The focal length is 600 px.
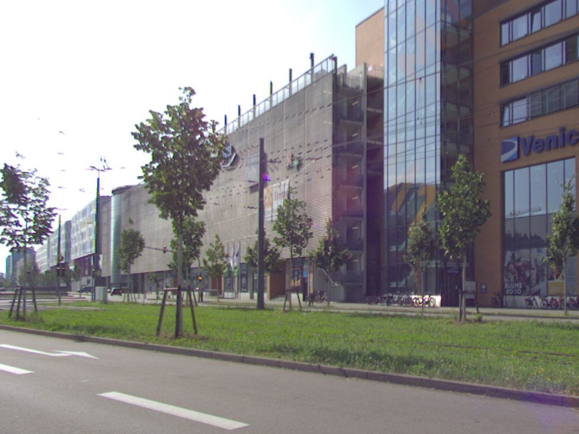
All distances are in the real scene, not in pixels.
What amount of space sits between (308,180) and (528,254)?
2868 cm

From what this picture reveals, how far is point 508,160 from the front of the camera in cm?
4517

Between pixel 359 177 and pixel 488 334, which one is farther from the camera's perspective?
pixel 359 177

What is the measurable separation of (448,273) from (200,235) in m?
19.6

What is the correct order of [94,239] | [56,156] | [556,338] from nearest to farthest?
[556,338] < [56,156] < [94,239]

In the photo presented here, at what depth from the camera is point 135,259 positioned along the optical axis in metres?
49.9

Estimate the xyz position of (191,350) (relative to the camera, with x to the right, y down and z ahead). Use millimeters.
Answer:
(-1905, 2598, 12211)

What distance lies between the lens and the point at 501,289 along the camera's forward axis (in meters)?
45.2

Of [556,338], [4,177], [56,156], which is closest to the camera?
[556,338]

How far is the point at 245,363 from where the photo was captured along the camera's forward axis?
10736 mm

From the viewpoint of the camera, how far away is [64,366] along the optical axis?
1140cm

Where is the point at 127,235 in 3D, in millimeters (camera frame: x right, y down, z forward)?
(-12548, 1495, 49670)

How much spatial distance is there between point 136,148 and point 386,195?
40.1m

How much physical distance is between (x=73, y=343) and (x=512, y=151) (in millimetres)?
37396

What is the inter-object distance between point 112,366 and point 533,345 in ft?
32.9

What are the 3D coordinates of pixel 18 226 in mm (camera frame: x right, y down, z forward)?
(-9868, 415, 23828)

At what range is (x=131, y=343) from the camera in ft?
47.8

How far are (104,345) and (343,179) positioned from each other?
47.0 metres

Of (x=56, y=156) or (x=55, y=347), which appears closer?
(x=55, y=347)

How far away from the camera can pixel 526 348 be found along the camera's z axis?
14.0 metres

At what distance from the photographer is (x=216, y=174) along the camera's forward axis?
52.8 feet

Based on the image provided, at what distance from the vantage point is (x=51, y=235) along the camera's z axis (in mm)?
24695
